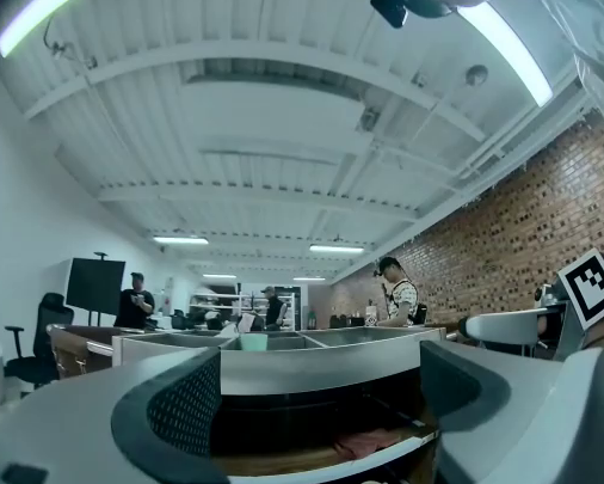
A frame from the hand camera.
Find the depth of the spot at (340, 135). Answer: around 58.3 in
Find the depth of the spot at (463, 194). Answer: around 79.8 in
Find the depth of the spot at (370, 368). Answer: around 11.8 in
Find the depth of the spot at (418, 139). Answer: around 67.2 in
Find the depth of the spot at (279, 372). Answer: around 11.0 in
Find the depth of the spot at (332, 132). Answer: around 57.1 in
